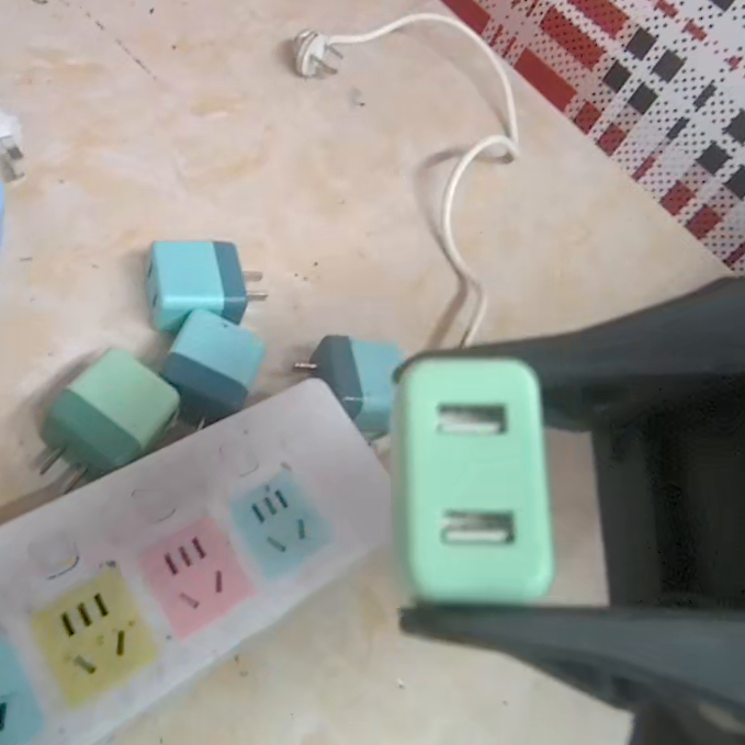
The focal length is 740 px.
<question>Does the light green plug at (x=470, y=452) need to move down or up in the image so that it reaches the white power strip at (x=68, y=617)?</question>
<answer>down</answer>
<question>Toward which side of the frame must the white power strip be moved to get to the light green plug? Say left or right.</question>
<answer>right</answer>
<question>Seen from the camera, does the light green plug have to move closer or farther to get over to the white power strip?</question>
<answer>farther</answer>
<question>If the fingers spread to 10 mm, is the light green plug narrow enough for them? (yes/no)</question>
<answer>no</answer>
